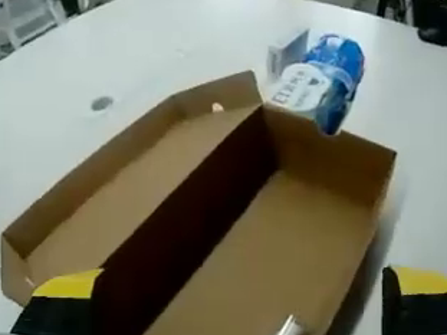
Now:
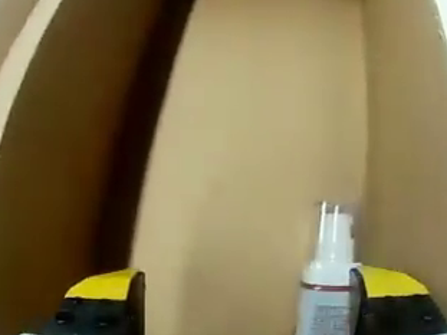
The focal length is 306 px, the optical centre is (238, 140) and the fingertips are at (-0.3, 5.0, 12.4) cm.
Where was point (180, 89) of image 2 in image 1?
[239, 233]
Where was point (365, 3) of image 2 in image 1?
[369, 213]
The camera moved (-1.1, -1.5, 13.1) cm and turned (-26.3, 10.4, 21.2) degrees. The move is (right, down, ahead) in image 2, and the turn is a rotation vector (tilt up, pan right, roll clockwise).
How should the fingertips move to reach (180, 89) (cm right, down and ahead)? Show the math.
In image 1: (239, 233)
Lens distortion: too large to triangulate
Depth ≈ 18.5 cm
Right of the camera = (x − centre x) × depth ÷ focal length = (180 − 238) × 18.5 ÷ 306 = -3.5 cm
Down from the camera = (y − centre y) × depth ÷ focal length = (89 − 140) × 18.5 ÷ 306 = -3.1 cm
Offset = (right, down, depth) − fingertips = (-3.5, -3.1, 18.5) − (-0.3, 5.0, 12.4) = (-3.2, -8.1, 6.1) cm
Would closing now pinch that exact spot? no
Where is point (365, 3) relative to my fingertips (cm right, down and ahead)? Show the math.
In image 1: (369, 213)
Lens distortion: large, but it has little effect on this depth
Corrected for the turn = (369, 213) rotated by (26.3, -10.4, -21.2) degrees = (301, 31)
Parallax in x = 301 − 365 = -64 px
Pixels from centre = 301 − 238 = 63 px
Depth = (focal length × move right − pixels from centre × move ahead) ÷ parallax = (306 × (-1.1) − 63 × 13.1) ÷ (-64) = (-336.6 − 825.3) ÷ (-64) = -1161.9 ÷ (-64) = 18.2 cm
Right of the camera ≈ 8.7 cm
Down from the camera ≈ -9.5 cm
Offset = (right, down, depth) − fingertips = (8.7, -9.5, 18.2) − (-0.3, 5.0, 12.4) = (9.0, -14.5, 5.8) cm
Would closing now pinch that exact spot? no
